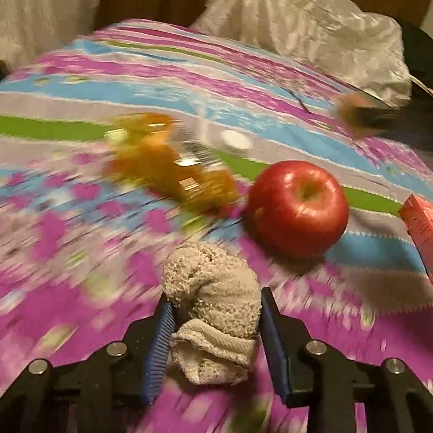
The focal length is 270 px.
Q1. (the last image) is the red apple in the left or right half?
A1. right

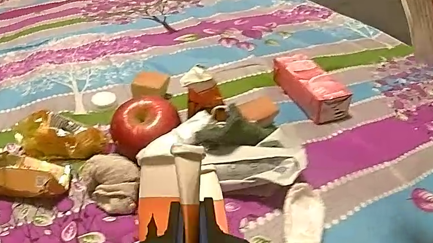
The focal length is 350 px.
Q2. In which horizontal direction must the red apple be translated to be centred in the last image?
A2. right

